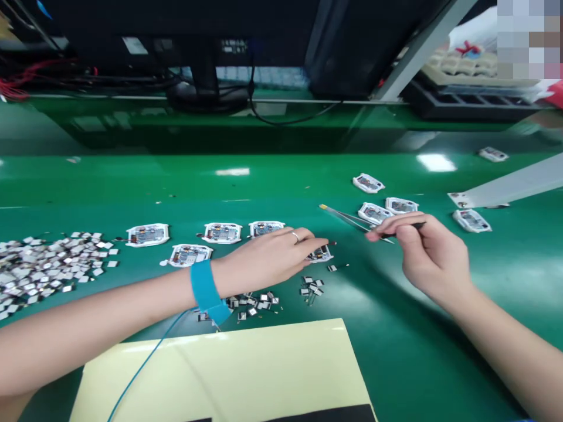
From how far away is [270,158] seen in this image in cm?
72.1

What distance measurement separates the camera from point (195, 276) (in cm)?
15.5

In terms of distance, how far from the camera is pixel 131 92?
0.387 meters

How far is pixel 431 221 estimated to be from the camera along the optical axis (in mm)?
186

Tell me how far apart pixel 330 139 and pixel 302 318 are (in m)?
0.721

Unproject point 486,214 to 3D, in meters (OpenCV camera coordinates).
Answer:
(0.348, 0.008, 0.363)

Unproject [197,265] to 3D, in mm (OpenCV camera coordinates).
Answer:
(-83, 70, 166)

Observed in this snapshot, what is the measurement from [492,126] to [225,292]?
0.803 m

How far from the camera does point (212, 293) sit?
0.492 feet

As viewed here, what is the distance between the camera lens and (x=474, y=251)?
1.023 ft

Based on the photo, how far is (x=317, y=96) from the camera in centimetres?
50.3

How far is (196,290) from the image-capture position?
0.146 meters

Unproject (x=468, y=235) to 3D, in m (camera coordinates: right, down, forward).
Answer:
(0.292, 0.052, 0.328)

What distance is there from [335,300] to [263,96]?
0.631 metres

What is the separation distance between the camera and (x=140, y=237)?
0.719 ft

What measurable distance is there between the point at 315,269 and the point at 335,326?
8.1 centimetres
